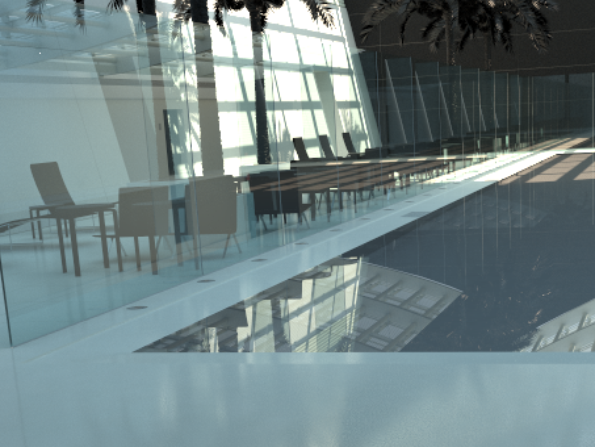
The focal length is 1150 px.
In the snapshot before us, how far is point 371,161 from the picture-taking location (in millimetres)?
20029

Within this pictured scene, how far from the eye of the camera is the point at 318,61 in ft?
56.6

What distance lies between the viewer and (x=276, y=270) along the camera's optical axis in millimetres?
13065

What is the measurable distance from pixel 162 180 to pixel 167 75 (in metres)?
1.08

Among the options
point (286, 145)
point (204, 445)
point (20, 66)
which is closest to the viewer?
point (204, 445)

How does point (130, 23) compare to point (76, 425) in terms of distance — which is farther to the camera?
point (130, 23)

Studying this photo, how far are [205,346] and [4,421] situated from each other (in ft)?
7.92

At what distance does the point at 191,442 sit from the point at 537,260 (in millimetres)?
7464

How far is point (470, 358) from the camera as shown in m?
7.63

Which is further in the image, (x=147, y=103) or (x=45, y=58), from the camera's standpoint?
(x=147, y=103)

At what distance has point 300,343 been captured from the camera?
339 inches

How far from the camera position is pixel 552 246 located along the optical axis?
13.8m

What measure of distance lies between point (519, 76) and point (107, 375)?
33.6 m

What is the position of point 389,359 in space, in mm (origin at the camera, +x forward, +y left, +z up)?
(7745, -624, -917)

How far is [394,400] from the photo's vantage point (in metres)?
6.46

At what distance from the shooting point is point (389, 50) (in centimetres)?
4610

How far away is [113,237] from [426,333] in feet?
11.2

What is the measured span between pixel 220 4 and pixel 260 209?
14.4 metres

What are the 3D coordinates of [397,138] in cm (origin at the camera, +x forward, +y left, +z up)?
(2198, -187, 153)

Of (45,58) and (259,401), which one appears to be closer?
(259,401)

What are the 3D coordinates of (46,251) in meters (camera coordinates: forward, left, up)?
(9.58, 2.06, -0.24)

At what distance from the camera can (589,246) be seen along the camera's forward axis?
13.6m

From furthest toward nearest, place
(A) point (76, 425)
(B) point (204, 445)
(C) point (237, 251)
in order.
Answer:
(C) point (237, 251) → (A) point (76, 425) → (B) point (204, 445)
